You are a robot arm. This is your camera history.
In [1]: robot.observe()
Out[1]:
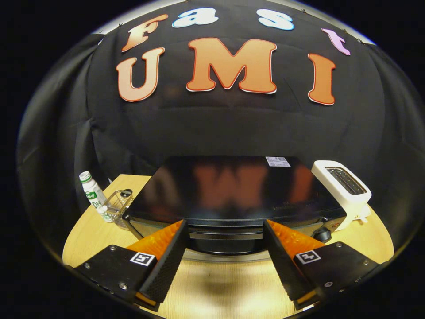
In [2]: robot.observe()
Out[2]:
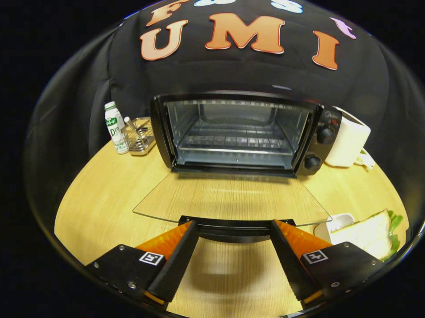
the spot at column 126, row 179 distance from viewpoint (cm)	30.4
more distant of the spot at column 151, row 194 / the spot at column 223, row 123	spot at column 223, row 123
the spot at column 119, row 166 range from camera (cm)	34.5
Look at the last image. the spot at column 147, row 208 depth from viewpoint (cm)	23.9
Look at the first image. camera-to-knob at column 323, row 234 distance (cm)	13.7
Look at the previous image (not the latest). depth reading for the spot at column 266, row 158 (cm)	29.0
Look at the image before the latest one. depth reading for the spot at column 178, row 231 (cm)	11.7
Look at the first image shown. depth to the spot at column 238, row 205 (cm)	16.9
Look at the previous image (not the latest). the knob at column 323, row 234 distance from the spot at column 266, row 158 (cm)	20.4
